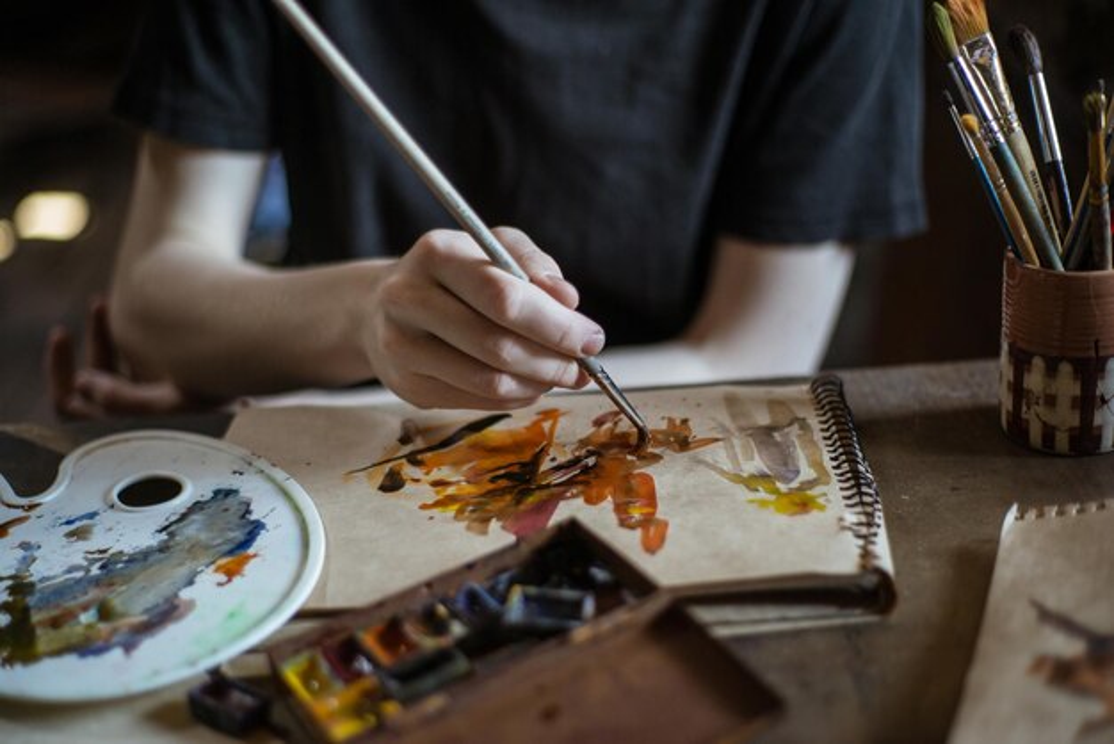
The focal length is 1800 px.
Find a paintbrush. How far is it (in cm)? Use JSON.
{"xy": [1043, 125], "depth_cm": 80.8}
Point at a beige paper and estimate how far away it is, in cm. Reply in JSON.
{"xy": [682, 485], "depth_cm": 78.8}
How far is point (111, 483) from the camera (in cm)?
81.5
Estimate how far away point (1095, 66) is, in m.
1.160
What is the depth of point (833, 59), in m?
1.076
